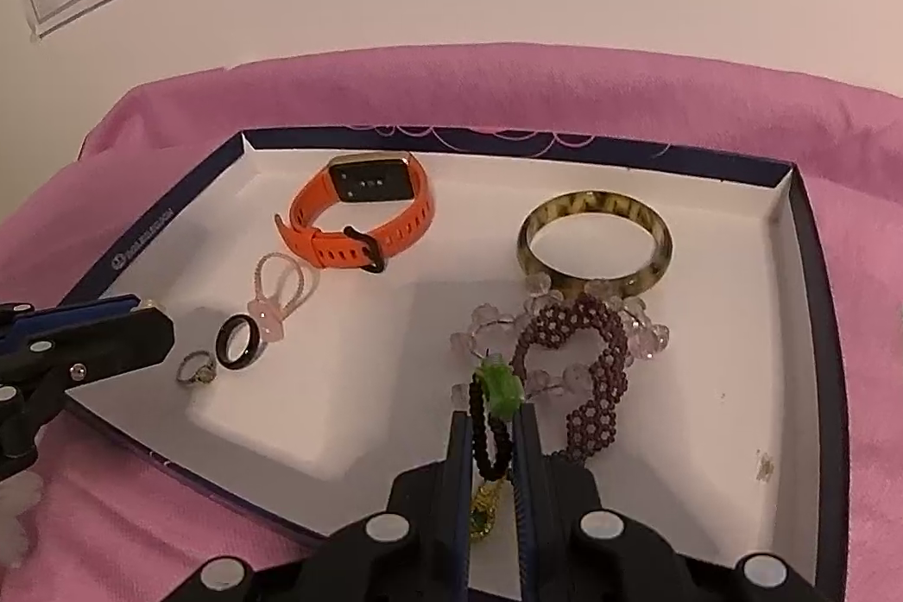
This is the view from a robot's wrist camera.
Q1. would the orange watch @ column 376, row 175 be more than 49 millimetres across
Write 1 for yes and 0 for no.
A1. 1

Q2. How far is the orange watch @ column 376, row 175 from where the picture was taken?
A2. About 242 millimetres.

